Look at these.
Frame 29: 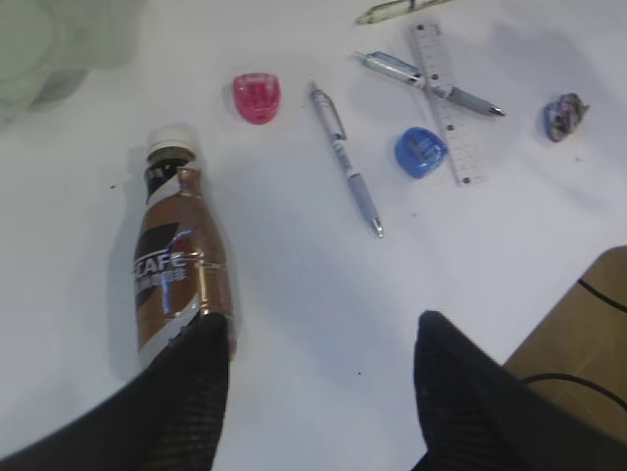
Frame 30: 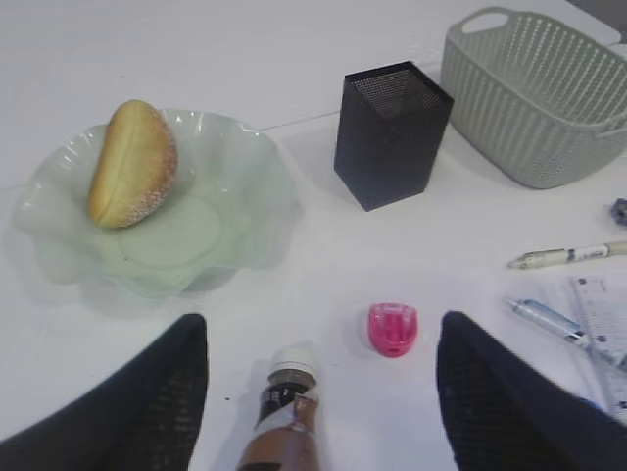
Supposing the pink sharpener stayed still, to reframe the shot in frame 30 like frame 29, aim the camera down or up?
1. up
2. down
2
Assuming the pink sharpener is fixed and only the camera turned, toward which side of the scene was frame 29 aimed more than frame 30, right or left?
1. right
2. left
1
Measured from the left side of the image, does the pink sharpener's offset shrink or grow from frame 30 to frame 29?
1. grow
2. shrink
2
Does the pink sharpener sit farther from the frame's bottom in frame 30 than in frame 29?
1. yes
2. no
2
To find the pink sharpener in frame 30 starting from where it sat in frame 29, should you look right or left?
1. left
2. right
2
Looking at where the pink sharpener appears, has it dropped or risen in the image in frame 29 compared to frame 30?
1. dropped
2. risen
2
